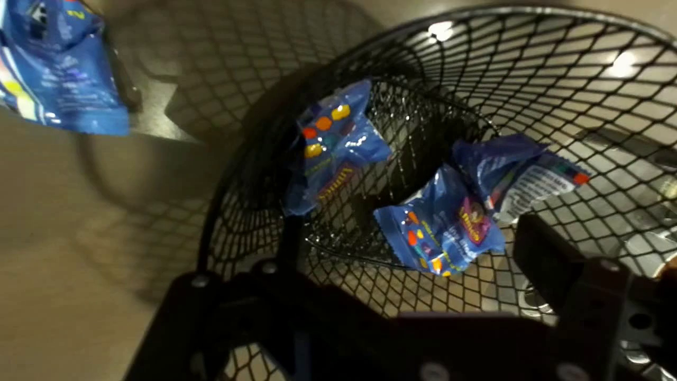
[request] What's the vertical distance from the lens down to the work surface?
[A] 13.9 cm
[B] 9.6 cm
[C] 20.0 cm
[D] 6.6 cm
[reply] [C]
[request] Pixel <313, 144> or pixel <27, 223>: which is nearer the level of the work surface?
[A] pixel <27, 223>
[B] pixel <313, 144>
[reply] [A]
